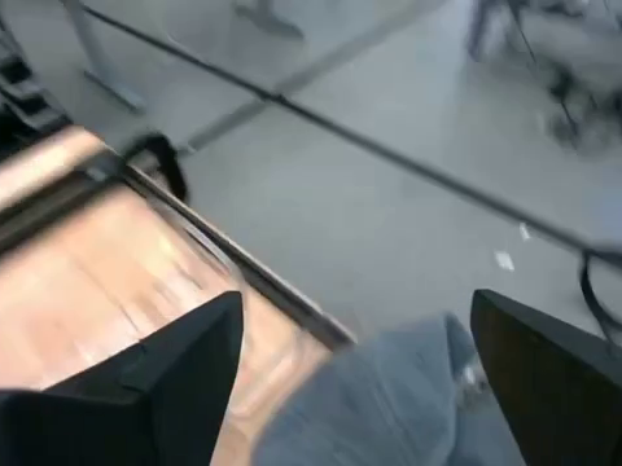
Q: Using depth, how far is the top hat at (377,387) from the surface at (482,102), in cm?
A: I get 217.3 cm.
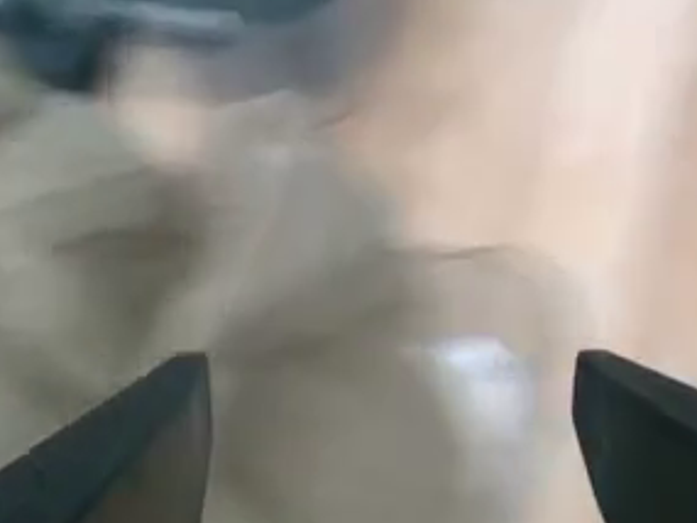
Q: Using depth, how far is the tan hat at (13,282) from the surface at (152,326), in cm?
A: I get 4.1 cm.
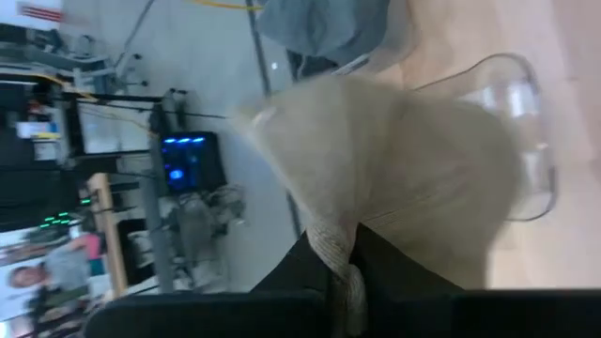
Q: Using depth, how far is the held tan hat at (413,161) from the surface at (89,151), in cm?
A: I get 296.7 cm.
